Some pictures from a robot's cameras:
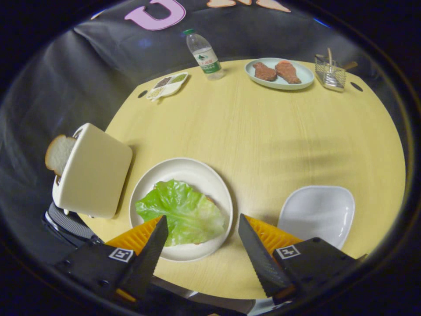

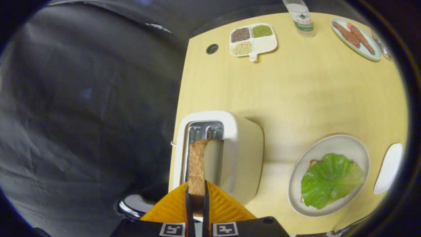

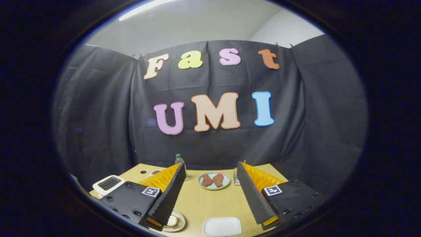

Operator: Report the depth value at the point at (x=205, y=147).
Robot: 86.0 cm
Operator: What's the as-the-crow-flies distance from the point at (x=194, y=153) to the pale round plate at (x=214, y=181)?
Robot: 36.3 cm
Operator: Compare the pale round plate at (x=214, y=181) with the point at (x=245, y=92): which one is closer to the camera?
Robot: the pale round plate at (x=214, y=181)
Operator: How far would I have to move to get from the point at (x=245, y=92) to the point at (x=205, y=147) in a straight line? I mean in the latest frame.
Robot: 59.0 cm
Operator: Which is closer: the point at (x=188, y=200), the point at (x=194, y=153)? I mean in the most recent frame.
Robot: the point at (x=188, y=200)
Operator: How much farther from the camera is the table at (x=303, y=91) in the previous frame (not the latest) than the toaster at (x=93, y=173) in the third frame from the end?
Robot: 6.2 cm
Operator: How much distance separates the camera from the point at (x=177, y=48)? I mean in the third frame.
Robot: 80.2 cm
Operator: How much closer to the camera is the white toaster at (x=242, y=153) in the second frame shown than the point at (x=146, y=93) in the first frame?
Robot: 34.1 cm
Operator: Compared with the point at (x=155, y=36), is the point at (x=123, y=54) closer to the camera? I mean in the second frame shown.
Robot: yes
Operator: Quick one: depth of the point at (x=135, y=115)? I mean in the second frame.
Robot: 60.1 cm
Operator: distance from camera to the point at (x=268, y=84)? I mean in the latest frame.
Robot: 74.2 cm
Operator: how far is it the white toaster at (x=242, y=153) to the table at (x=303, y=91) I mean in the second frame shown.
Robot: 24.4 cm
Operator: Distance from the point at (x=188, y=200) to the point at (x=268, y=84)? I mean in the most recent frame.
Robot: 104.7 cm
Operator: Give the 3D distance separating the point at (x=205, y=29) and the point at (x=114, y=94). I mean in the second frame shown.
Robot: 56.7 cm
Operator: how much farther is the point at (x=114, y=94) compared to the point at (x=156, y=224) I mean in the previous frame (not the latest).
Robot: 45.9 cm
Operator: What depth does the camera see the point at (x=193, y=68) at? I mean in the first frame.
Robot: 53.4 cm
